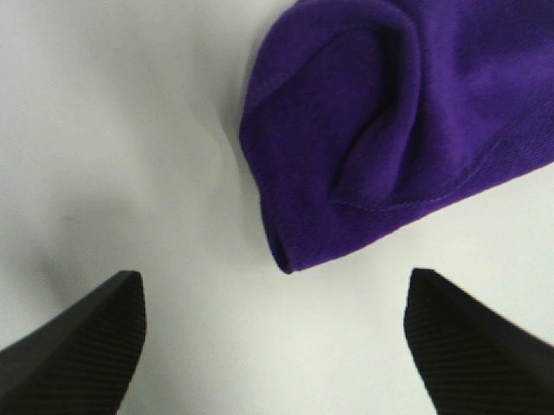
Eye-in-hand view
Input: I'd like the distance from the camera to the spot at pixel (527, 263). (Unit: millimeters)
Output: About 215 mm.
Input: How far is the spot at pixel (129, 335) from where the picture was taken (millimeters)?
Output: About 108 mm.
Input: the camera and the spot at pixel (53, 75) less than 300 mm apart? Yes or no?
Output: Yes.
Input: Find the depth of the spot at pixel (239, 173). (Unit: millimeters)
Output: About 181 mm.
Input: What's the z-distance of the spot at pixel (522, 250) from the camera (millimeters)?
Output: About 214 mm.
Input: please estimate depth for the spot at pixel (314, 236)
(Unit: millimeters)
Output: About 181 mm.
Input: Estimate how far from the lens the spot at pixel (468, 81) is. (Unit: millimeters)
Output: About 189 mm.
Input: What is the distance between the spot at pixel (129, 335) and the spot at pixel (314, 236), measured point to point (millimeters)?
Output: About 92 mm.
